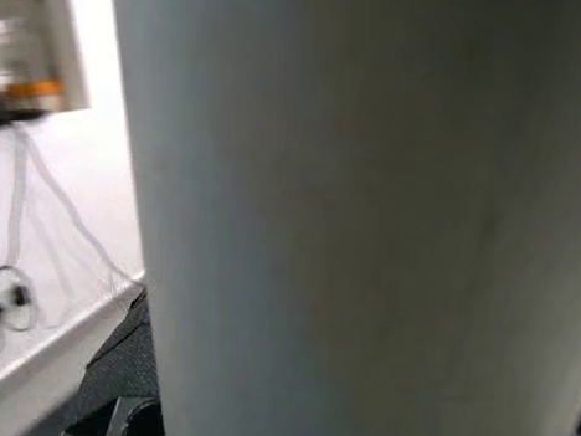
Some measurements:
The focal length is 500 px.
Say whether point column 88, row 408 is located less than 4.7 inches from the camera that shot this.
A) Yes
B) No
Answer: A
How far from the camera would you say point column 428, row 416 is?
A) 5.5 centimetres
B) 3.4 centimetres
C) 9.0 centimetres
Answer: A
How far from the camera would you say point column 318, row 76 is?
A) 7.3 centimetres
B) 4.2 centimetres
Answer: B
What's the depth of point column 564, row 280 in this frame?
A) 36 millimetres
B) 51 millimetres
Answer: B
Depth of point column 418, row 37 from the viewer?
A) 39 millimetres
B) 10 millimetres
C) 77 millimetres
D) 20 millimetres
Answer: A
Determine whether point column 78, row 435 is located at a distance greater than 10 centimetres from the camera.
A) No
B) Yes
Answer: A
